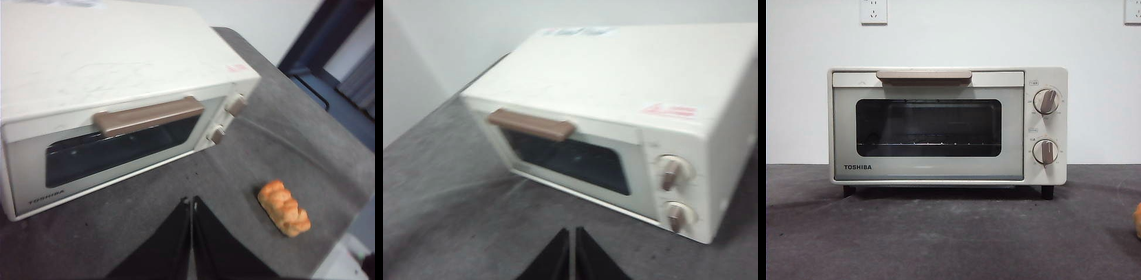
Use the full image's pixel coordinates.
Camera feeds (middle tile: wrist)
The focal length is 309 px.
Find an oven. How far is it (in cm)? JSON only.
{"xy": [635, 116], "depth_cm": 30.6}
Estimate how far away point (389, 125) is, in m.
1.49
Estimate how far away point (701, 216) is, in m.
0.34
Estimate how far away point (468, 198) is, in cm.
61.3
